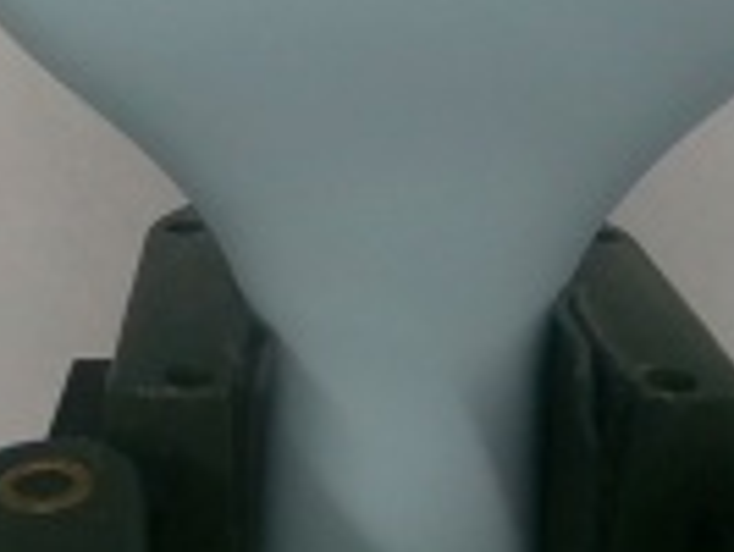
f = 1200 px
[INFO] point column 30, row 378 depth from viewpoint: 16.3 cm
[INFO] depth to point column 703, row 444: 7.5 cm
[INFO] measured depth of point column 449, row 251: 8.1 cm
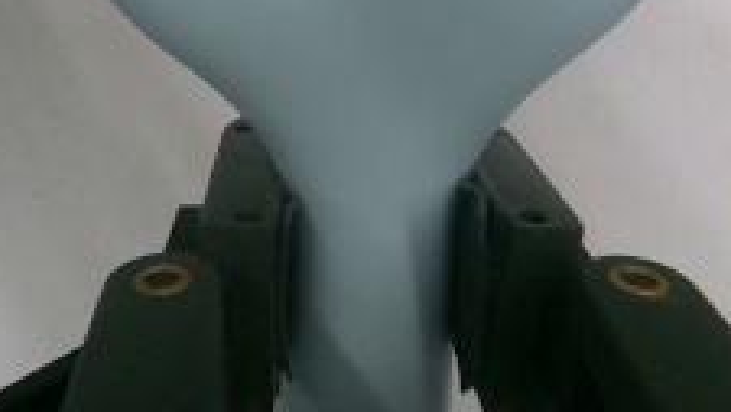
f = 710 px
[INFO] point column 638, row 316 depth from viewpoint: 7.0 cm
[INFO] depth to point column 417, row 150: 8.6 cm
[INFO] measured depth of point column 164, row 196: 17.1 cm
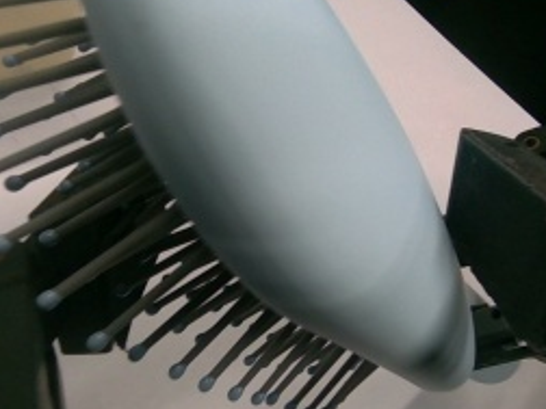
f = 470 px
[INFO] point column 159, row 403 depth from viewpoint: 17.9 cm
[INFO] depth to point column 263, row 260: 6.8 cm
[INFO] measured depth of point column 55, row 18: 21.1 cm
